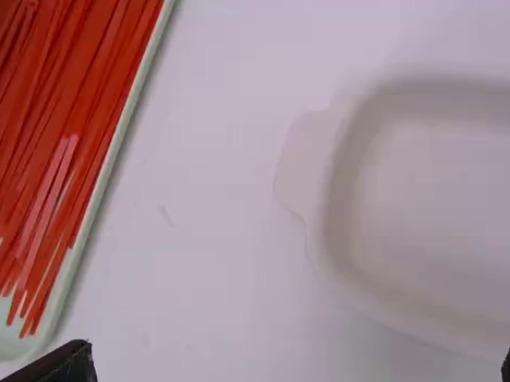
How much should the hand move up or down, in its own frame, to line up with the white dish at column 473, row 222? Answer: Down by 4.4 cm
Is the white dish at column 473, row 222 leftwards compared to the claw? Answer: Nope
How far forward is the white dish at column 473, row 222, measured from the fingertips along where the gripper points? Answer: 14.7 cm
